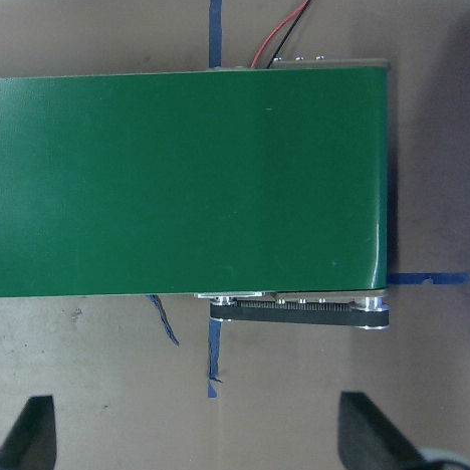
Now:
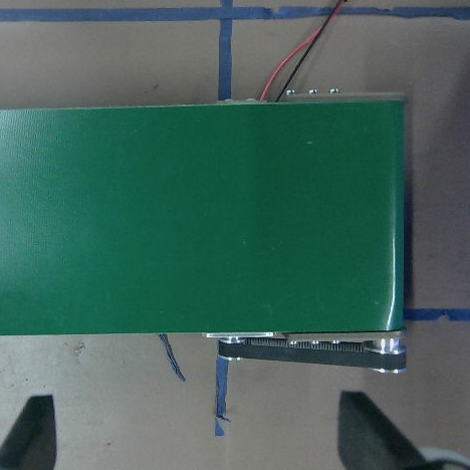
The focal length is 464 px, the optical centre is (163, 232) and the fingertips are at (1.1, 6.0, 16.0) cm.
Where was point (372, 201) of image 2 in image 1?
[356, 165]
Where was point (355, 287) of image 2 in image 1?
[340, 249]
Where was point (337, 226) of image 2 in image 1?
[323, 190]
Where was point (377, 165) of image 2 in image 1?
[361, 128]
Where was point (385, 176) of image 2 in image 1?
[369, 139]
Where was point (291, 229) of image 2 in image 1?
[279, 193]
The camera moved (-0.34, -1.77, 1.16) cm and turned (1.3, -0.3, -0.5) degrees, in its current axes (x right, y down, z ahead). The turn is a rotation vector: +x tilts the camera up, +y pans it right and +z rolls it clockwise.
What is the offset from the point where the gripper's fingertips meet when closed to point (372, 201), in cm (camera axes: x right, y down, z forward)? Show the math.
Same point in image 1: (356, 165)
Lens distortion: small
Without the rotation = (356, 165) rotated by (-1.3, 0.3, 0.5) degrees = (359, 177)
Disparity in y = 177 − 201 = -24 px
Pixels from centre = 177 − 232 = -55 px
Depth = (focal length × move down − pixels from centre × move ahead) ÷ disparity = (464 × (-1.77) − (-55) × 1.16) ÷ (-24) = (-821.28 − (-63.8)) ÷ (-24) = -757.48 ÷ (-24) = 31.6 cm
Right of the camera = (x − centre x) × depth ÷ focal length = (372 − 163) × 31.6 ÷ 464 = 14.2 cm
Down from the camera = (y − centre y) × depth ÷ focal length = (201 − 232) × 31.6 ÷ 464 = -2.1 cm
Offset = (right, down, depth) − fingertips = (14.2, -2.1, 31.6) − (1.1, 6.0, 16.0) = (13.1, -8.1, 15.6) cm
Between the fingers? no
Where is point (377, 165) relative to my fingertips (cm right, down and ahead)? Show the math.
Same point in image 1: (361, 128)
Lens distortion: small
Without the rotation = (361, 128) rotated by (-1.3, 0.3, 0.5) degrees = (364, 141)
Disparity in y = 141 − 165 = -24 px
Pixels from centre = 141 − 232 = -91 px
Depth = (focal length × move down − pixels from centre × move ahead) ÷ disparity = (464 × (-1.77) − (-91) × 1.16) ÷ (-24) = (-821.28 − (-105.56)) ÷ (-24) = -715.72 ÷ (-24) = 29.8 cm
Right of the camera = (x − centre x) × depth ÷ focal length = (377 − 163) × 29.8 ÷ 464 = 13.7 cm
Down from the camera = (y − centre y) × depth ÷ focal length = (165 − 232) × 29.8 ÷ 464 = -4.3 cm
Offset = (right, down, depth) − fingertips = (13.7, -4.3, 29.8) − (1.1, 6.0, 16.0) = (12.6, -10.3, 13.8) cm
Between the fingers? no
